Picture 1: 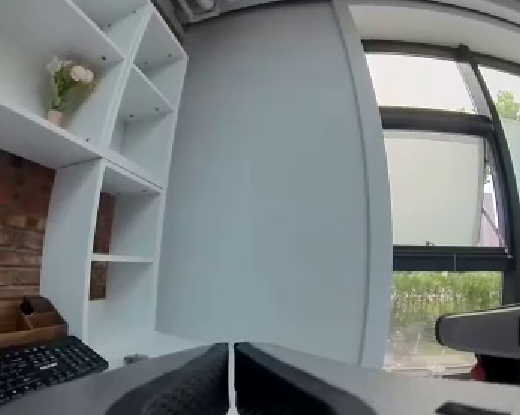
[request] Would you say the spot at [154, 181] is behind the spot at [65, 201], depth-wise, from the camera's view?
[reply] yes
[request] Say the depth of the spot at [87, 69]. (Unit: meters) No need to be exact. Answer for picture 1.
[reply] 0.54 metres
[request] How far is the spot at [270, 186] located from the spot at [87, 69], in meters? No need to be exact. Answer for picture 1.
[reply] 0.83 metres
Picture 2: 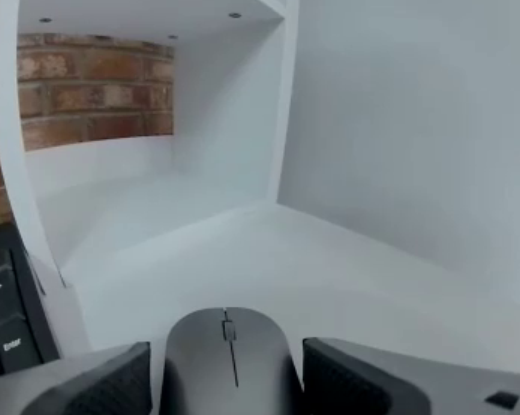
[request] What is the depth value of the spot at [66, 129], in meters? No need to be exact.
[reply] 0.31 metres
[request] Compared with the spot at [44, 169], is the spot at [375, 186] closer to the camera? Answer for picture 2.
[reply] no
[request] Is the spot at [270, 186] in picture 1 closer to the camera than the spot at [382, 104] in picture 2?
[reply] no
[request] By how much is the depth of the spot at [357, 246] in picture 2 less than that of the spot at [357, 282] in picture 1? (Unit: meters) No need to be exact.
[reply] 0.62 metres
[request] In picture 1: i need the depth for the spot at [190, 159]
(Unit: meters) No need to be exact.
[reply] 1.16 metres
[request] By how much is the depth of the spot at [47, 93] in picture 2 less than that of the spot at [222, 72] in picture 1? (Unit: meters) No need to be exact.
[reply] 1.01 metres
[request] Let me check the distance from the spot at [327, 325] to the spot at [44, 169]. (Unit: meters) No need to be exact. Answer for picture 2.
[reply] 0.40 metres
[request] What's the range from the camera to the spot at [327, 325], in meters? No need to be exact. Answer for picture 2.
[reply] 0.13 metres
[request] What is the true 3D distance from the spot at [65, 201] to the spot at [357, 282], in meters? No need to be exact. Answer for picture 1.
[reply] 1.06 metres
